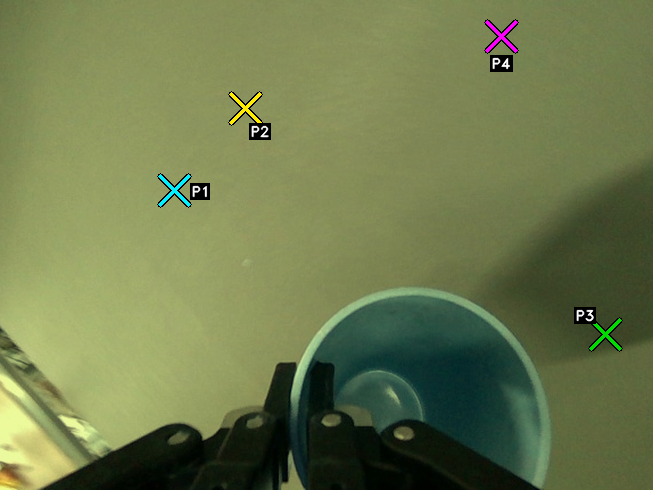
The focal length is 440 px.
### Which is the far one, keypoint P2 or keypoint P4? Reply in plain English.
Keypoint P2 sits farther back.

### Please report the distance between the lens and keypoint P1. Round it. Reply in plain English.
That's 39 centimeters.

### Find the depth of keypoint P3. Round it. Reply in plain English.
Approximately 23 centimeters.

